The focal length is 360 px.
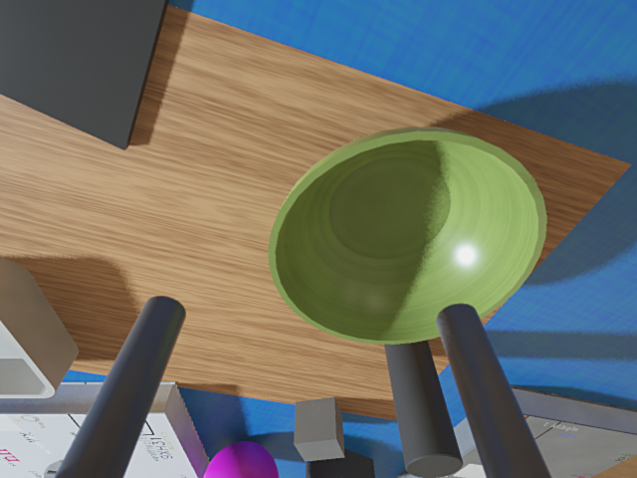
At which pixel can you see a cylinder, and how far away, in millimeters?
(421,411), 199 millimeters

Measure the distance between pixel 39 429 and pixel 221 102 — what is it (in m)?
0.290

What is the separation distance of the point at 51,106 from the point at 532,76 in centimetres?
19.5

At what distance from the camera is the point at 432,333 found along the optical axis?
182 millimetres

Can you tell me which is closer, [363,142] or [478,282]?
[363,142]

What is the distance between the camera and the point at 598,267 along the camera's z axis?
8.28 inches

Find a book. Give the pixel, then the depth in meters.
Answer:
(62, 414), 0.261 meters

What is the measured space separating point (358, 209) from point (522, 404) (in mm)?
219

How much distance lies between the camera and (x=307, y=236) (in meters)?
0.177

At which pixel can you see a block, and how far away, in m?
[318, 429], 0.278 m

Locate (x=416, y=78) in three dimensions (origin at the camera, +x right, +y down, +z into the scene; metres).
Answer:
(0.039, -0.065, 0.147)

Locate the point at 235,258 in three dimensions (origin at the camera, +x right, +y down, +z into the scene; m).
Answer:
(-0.047, 0.011, 0.204)

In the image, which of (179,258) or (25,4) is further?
(179,258)

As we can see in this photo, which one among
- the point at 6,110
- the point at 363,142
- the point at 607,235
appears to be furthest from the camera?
the point at 607,235

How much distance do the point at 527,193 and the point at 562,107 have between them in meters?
0.050

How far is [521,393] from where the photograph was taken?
28.6 cm

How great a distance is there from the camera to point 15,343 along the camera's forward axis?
0.663ft

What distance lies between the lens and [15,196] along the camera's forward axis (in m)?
0.179

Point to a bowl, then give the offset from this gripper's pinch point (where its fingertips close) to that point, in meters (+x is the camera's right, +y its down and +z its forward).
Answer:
(405, 234), offset (0.047, -0.021, 0.101)

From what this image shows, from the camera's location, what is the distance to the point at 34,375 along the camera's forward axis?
0.806ft

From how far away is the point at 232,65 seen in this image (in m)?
0.143
